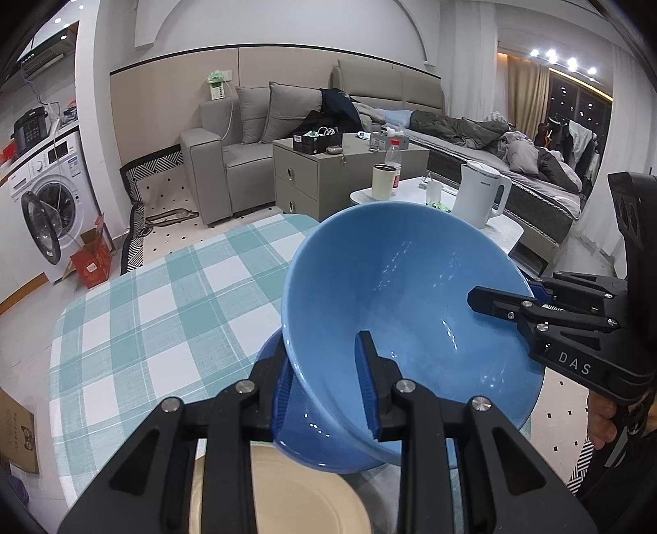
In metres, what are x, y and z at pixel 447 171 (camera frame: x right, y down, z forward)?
(0.812, -0.681, 1.459)

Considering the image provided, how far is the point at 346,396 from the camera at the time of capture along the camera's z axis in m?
0.134

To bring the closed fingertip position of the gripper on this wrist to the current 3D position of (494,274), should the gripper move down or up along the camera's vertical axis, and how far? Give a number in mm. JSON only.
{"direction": "up", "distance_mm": 34}

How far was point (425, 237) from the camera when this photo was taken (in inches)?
7.05

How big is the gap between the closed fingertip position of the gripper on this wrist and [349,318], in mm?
41

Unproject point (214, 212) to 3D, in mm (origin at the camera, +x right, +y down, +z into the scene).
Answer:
(-662, -356, 1349)

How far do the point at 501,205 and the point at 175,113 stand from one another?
2.121 m

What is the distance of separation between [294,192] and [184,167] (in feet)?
4.030

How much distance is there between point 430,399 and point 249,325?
0.332 meters

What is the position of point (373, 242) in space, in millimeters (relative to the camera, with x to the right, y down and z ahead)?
(33, -22, 176)

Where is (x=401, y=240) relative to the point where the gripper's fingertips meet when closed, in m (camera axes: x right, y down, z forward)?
(0.056, -0.059, 0.051)

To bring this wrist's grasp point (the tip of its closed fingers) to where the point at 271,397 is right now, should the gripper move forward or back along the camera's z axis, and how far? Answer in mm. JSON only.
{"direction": "back", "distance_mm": 55}

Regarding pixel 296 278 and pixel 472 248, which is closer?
pixel 296 278

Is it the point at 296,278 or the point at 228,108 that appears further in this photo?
the point at 228,108

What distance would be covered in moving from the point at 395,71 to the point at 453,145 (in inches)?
52.68

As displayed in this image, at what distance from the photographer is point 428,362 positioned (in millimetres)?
169

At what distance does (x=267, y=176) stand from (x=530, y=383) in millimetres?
1508

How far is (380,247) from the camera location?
7.05 inches

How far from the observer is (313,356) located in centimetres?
12.7

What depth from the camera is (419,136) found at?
1.634m

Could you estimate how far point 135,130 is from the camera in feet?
4.073

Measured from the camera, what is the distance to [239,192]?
135.9cm

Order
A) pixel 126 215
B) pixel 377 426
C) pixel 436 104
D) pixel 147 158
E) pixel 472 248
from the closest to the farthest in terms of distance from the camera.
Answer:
pixel 377 426
pixel 472 248
pixel 126 215
pixel 147 158
pixel 436 104

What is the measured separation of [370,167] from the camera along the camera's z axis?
39.44 inches

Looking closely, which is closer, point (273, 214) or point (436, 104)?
point (273, 214)

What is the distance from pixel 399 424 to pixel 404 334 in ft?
0.401

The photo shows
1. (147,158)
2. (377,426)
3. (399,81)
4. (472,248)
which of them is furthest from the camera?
(399,81)
